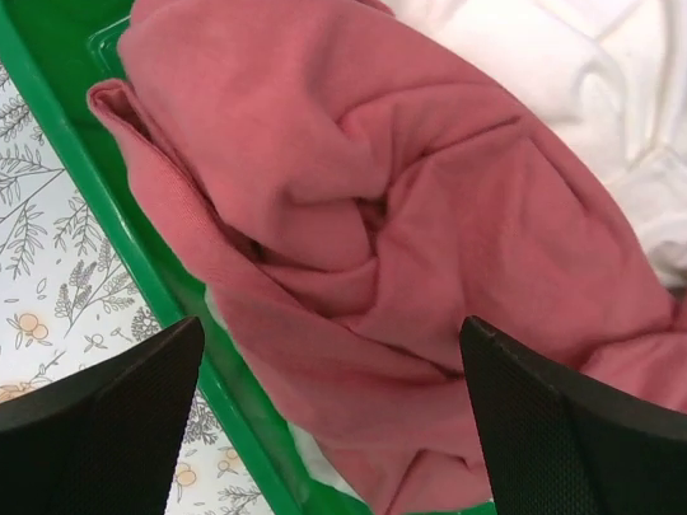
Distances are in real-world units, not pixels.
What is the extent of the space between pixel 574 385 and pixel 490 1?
0.449 feet

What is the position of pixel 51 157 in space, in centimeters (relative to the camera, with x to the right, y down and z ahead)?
(-14.6, -5.0, 24.6)

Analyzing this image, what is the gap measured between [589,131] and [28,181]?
10.04 inches

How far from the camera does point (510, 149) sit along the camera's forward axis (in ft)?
0.538

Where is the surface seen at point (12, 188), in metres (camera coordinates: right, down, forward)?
(-0.167, -0.035, 0.247)

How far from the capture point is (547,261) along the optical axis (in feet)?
0.566

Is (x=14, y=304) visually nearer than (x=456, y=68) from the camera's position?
No

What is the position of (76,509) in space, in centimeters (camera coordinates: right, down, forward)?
(-4.2, 4.0, 7.7)

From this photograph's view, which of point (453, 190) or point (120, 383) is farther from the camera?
point (453, 190)

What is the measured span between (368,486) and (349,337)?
9.8cm

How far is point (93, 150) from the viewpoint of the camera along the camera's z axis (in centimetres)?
19.0

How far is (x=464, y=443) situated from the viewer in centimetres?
18.6

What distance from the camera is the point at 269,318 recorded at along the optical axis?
14.8cm

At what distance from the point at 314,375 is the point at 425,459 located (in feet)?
0.256

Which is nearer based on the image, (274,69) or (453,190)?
(274,69)

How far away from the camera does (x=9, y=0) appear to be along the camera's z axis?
0.587ft

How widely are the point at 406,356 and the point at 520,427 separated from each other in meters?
0.068

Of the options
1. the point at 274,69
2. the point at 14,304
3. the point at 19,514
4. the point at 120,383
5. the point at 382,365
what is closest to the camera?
the point at 19,514

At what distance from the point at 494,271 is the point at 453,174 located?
0.036 metres

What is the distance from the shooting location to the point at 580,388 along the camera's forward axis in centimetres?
9.0

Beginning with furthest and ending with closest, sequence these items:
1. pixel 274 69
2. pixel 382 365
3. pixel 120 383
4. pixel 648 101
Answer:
pixel 648 101
pixel 382 365
pixel 274 69
pixel 120 383

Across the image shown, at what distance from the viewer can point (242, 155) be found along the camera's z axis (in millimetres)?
136

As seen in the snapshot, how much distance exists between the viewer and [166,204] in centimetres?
14.6
